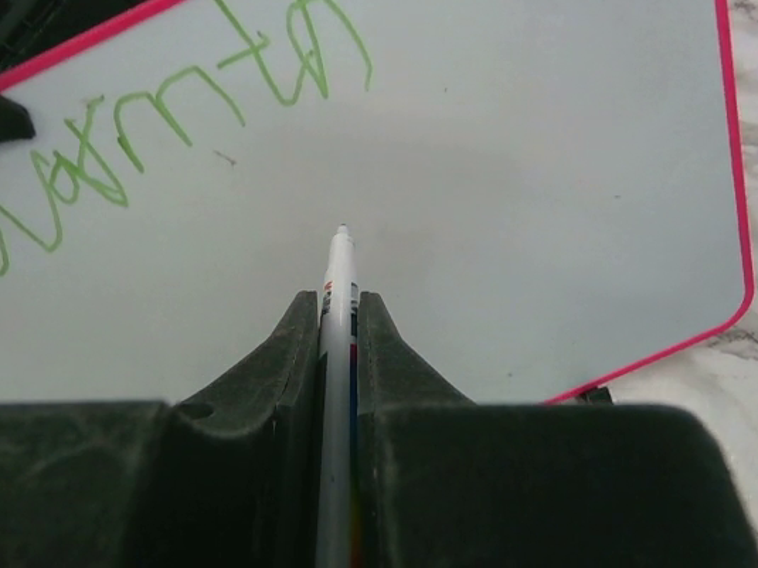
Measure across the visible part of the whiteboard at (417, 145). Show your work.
True size ~ 36.1 cm
Edges: (0, 145), (738, 145)
Apparent size = 738 - 0 = 738 px
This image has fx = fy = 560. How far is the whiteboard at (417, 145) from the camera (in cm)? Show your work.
Depth = focal length * true size / apparent size = 560 * 36.1 / 738 = 27.4 cm
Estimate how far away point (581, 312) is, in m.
0.326
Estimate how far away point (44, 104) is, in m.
0.235
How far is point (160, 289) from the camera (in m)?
0.280
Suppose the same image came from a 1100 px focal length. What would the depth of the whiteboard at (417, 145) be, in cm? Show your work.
Depth = focal length * true size / apparent size = 1100 * 36.1 / 738 = 53.8 cm
